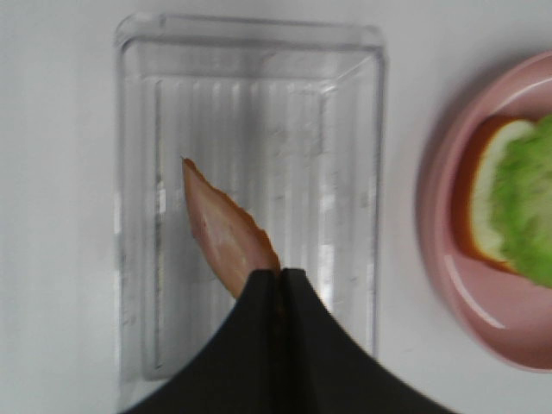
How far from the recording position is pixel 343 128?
270mm

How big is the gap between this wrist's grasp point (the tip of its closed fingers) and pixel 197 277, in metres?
0.14

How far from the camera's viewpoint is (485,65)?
291 mm

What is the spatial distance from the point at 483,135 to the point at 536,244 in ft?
0.26

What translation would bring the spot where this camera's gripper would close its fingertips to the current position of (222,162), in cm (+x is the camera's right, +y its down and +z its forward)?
(-3.1, -4.7, 13.4)

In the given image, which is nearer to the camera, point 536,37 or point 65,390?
point 65,390

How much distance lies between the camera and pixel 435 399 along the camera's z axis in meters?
0.30

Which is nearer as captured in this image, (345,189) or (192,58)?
(192,58)

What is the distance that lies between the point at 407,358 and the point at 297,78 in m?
0.20

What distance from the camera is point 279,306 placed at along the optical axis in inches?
4.12

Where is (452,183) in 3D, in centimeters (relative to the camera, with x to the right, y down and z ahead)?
(11.8, -0.3, 28.3)

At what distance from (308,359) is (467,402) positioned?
0.957 ft

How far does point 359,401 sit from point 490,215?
0.24 metres

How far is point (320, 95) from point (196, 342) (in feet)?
0.55

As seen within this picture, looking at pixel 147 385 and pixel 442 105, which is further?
pixel 442 105

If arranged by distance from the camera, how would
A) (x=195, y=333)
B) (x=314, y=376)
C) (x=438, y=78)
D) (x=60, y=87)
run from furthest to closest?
(x=438, y=78) > (x=195, y=333) > (x=60, y=87) > (x=314, y=376)

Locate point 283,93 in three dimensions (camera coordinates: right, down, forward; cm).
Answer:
(0.6, -5.8, 26.0)

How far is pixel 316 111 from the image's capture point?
26.6cm

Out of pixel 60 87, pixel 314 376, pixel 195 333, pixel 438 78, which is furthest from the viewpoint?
pixel 438 78

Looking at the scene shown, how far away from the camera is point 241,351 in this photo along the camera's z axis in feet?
0.25

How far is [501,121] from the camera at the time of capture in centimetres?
27.6

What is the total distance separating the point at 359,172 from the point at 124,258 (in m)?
0.15

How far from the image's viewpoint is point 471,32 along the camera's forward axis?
0.941 ft

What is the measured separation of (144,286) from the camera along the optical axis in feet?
0.81

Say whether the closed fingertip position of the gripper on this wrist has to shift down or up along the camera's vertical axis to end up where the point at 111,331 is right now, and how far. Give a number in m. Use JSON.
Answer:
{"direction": "down", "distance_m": 0.050}

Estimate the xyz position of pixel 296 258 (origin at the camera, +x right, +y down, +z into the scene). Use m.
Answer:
(0.014, 0.044, 0.268)

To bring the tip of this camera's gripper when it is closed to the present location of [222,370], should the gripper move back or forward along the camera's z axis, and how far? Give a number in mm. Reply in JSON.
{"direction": "back", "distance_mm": 50}
